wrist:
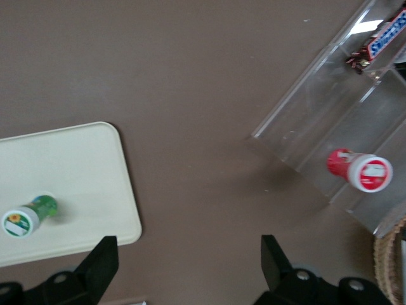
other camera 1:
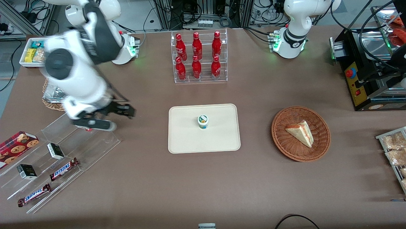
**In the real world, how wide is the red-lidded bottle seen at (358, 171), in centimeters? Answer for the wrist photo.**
5.1 centimeters.

